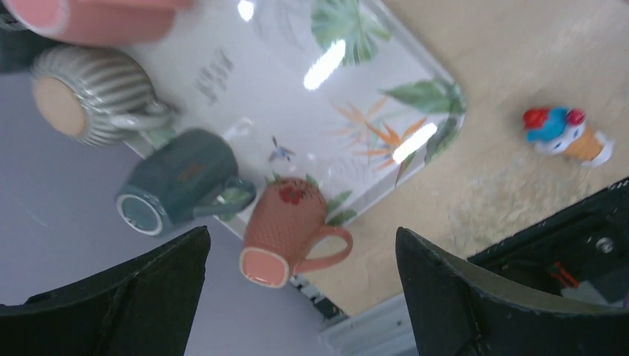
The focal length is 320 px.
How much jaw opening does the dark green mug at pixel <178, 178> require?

7.8 centimeters

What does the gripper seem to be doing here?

It seems to be moving in to pick up or arrange one of the mugs.

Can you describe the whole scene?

Several mugs in different colours lie on their sides along the edge of a pale tray printed with leaves and an orange flower. The tray rests on a light tan surface, with a small colourful object and a black item off to the right. Two dark gripper fingers reach in from the bottom of the view, and the picture is a bit blurry.

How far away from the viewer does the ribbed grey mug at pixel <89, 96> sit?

29.2 centimeters

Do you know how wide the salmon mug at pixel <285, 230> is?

11.7 centimeters

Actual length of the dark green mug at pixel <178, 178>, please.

12.6 centimeters

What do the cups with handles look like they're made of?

They look like glazed ceramic.

